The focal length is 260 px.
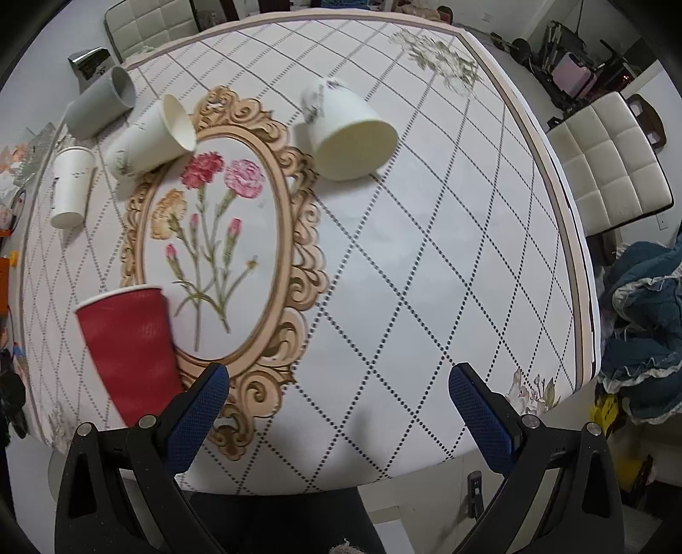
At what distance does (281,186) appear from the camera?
22.4 centimetres

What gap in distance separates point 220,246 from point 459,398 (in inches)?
8.41

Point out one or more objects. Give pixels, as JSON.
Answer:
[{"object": "white chair", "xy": [614, 161]}]

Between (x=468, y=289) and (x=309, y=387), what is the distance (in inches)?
6.61

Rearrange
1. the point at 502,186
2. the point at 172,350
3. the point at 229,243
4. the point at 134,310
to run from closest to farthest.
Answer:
the point at 134,310 < the point at 172,350 < the point at 229,243 < the point at 502,186

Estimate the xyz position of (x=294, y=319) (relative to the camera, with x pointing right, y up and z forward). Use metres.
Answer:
(-0.036, -0.024, 0.213)

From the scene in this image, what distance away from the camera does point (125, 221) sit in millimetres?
210

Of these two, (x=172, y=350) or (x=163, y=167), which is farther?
(x=163, y=167)

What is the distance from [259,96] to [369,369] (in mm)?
316

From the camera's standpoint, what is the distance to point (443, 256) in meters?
0.228

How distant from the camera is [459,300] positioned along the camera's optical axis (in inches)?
8.82

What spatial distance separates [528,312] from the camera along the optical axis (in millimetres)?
228

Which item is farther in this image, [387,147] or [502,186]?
[502,186]

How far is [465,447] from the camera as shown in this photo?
0.208 m

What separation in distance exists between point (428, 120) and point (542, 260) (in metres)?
0.209

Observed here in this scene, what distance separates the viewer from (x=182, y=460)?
6.2cm

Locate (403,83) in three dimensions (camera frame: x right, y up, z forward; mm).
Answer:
(83, 264, 253)

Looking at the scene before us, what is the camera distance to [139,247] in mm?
209
